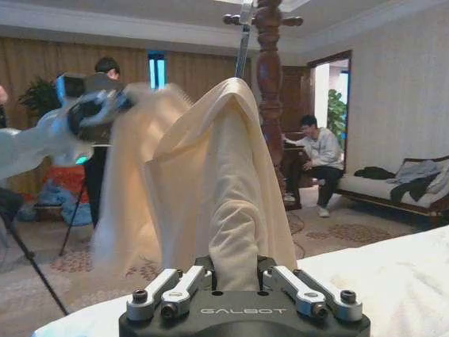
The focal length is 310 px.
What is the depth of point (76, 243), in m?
2.90
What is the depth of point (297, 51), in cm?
519.7
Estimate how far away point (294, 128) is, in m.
5.15
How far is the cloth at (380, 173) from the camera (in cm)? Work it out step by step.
Real span ≈ 45.8 cm
Edges: (357, 170), (394, 175)
Span in the image = √((394 − 357)² + (175 − 170)²) = 37 px
Depth = focal length × real span ÷ span in the image = 310 × 45.8 ÷ 37 = 383.7 cm
